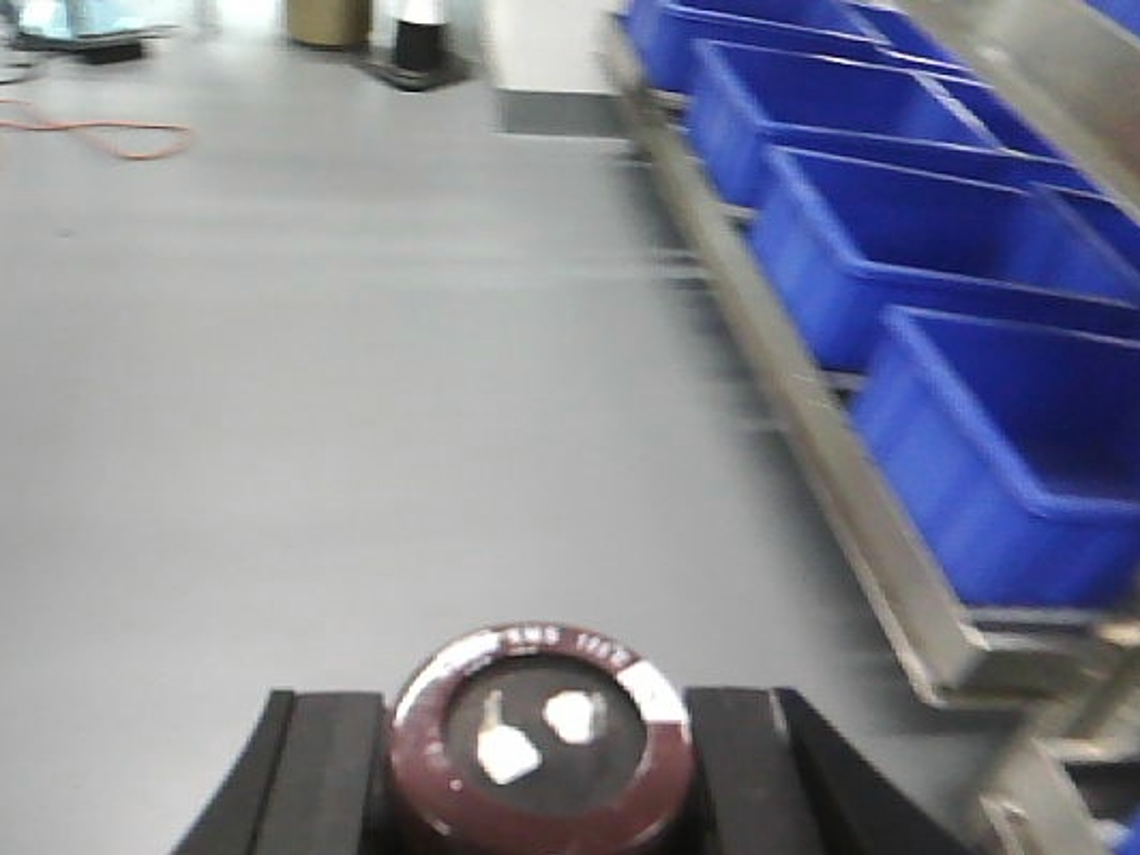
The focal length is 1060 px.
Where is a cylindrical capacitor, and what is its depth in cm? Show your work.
Location: (538, 751)
Endpoints: (399, 826), (671, 826)
Apparent size = 671 - 399 = 272 px
True size ~ 2.7 cm
Depth = focal length * true size / apparent size = 1060 * 2.7 / 272 = 10.5 cm
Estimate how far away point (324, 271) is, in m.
2.126
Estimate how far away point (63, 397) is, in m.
1.755
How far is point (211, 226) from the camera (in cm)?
220.1
